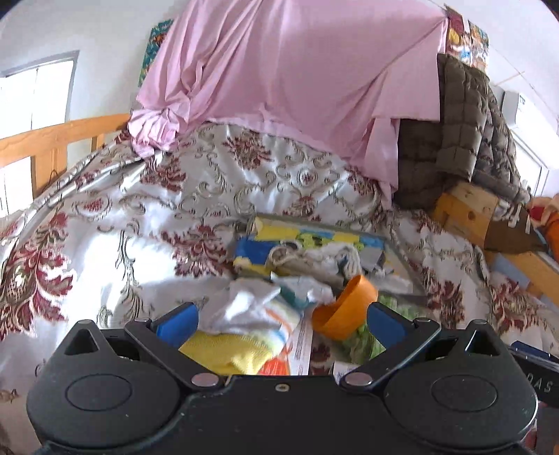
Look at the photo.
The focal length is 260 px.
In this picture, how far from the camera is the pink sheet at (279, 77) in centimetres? 94.6 centimetres.
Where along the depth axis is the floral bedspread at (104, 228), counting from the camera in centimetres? 29.2 centimetres.
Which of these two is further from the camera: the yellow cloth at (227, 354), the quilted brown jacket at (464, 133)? The quilted brown jacket.
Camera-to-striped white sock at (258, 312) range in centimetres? 28.0 centimetres.
